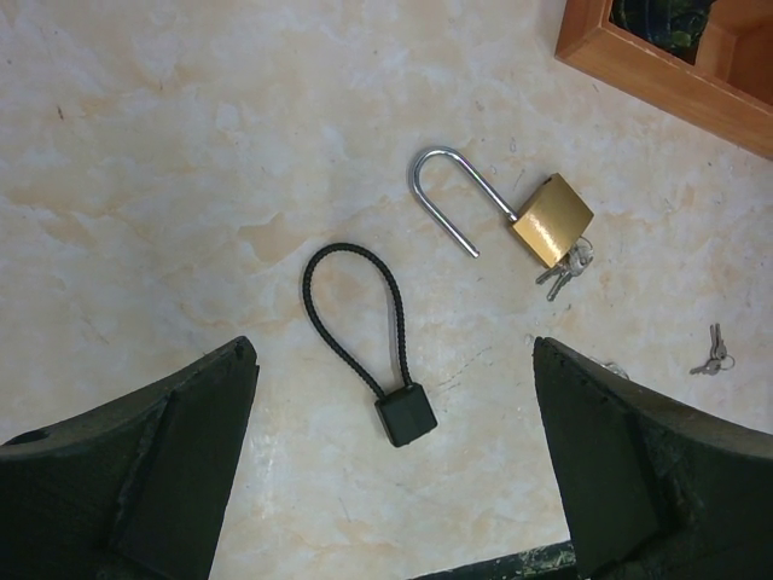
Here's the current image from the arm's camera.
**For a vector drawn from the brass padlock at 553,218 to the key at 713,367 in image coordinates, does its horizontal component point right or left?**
right

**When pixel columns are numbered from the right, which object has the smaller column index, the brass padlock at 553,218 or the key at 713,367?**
the key

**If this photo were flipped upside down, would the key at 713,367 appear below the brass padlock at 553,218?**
no

